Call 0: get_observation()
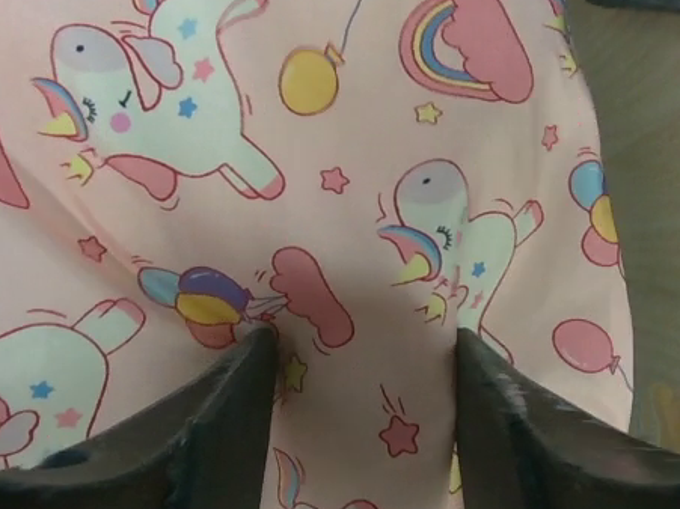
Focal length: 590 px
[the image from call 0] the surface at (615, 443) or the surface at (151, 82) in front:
the surface at (615, 443)
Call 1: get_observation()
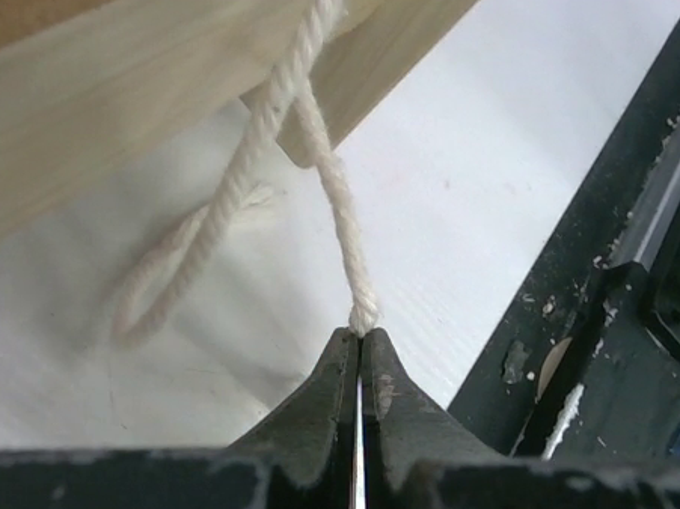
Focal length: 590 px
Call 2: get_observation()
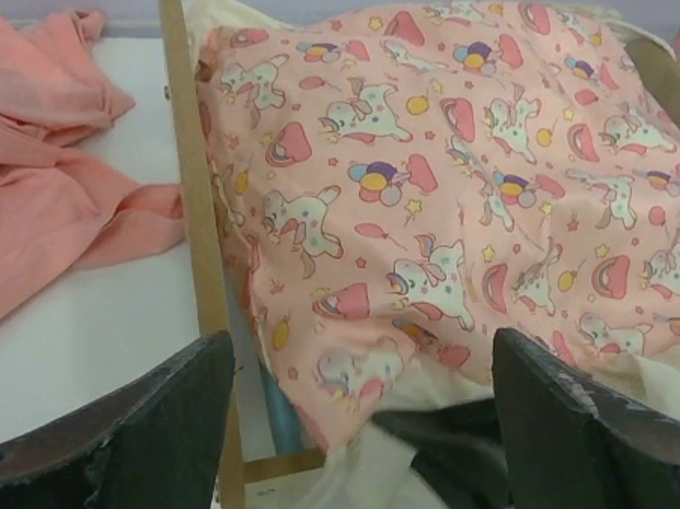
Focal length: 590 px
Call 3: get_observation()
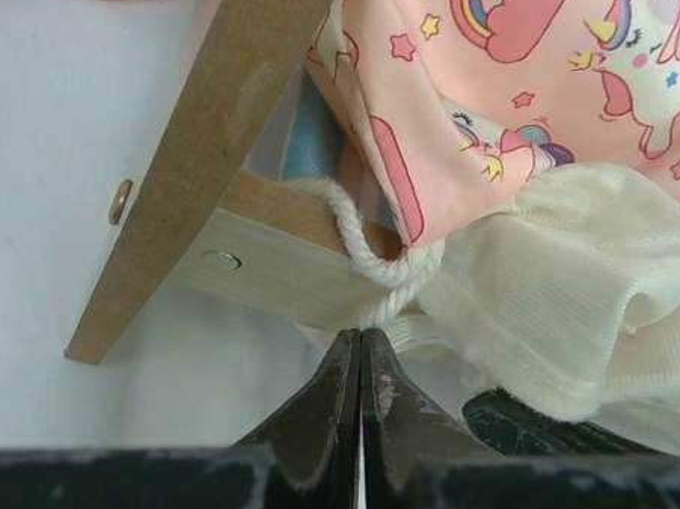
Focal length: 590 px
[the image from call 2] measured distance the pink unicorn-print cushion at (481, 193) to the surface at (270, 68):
0.176 m
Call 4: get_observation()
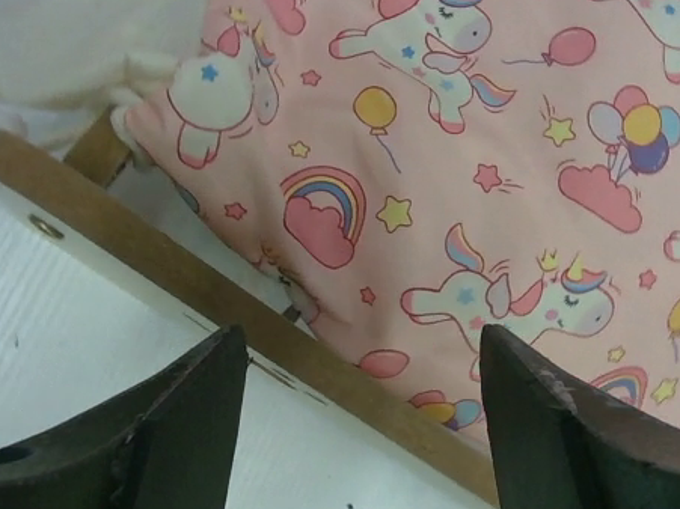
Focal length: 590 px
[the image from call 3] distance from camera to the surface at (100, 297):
0.144 m
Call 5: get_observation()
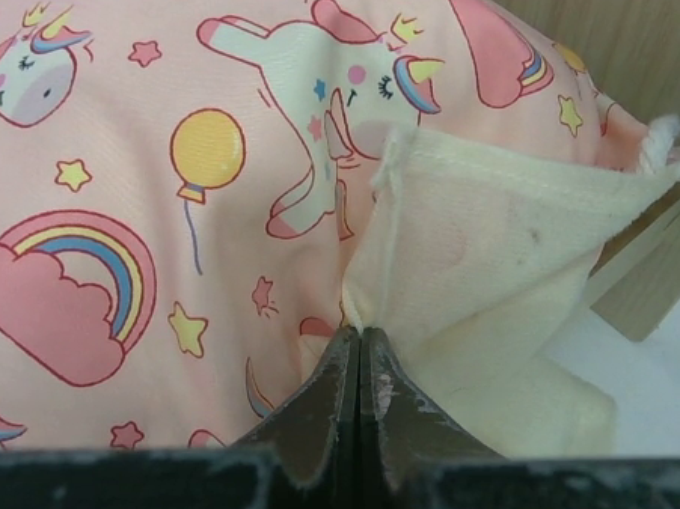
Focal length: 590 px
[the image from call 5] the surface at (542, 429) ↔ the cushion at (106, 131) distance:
0.123 m
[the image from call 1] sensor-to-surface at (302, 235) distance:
0.210 m
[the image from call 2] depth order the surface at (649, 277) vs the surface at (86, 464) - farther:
the surface at (649, 277)
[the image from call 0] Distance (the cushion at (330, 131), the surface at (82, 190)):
0.059 m
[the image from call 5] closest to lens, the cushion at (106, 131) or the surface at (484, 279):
the cushion at (106, 131)
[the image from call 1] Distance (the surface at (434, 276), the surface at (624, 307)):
0.103 m
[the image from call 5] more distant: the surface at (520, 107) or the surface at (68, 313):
the surface at (520, 107)
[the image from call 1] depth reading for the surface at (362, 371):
0.114 m
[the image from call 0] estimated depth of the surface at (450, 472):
0.135 m
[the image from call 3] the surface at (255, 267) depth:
0.156 m
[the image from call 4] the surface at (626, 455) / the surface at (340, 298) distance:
0.138 m
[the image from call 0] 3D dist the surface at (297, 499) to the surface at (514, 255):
0.079 m
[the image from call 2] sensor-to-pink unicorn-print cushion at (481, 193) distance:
0.352 m
